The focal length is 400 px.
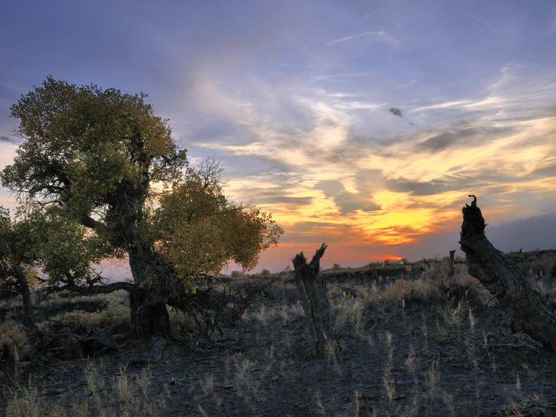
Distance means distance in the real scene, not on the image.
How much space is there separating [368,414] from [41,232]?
14.7 metres

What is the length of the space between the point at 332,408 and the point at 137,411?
4.16 m

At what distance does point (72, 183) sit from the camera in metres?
15.3

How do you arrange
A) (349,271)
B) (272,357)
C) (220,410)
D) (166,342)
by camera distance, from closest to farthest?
(220,410) < (272,357) < (166,342) < (349,271)

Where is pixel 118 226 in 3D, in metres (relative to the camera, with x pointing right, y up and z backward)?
(-6.70, -0.76, -16.88)

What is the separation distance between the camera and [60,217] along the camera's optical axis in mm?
15556

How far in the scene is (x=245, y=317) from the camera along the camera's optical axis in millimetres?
19853

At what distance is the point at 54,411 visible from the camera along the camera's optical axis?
345 inches

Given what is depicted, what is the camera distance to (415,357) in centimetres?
1021

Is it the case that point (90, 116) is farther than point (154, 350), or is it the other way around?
point (90, 116)

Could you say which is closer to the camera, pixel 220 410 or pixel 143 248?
pixel 220 410

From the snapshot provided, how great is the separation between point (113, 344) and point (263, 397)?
955cm

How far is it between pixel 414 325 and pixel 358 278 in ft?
66.3

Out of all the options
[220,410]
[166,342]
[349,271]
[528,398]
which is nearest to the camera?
[528,398]

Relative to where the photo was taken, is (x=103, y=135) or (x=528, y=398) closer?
(x=528, y=398)

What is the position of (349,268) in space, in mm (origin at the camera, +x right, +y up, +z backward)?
(8052, -6713, -44634)

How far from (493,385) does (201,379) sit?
708cm

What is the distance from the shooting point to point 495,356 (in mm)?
9253

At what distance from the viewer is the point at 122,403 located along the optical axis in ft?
30.6

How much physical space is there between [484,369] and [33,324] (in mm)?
16137

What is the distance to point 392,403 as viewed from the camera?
24.0ft

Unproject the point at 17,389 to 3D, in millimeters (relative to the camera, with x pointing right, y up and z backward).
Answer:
(-7675, -5343, -11879)

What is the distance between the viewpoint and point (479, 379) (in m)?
8.27
